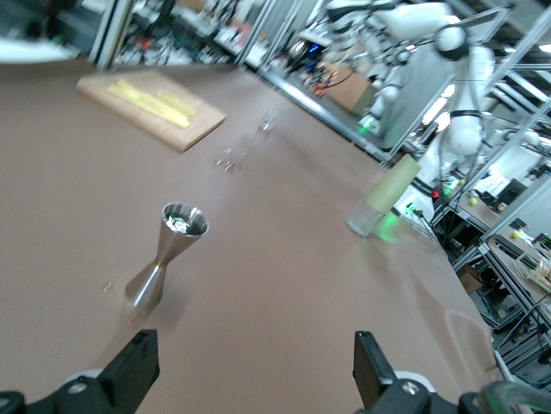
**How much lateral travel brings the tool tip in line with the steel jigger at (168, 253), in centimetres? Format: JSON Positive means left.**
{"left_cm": 9.9}

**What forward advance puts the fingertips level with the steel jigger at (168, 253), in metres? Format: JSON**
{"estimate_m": 0.168}

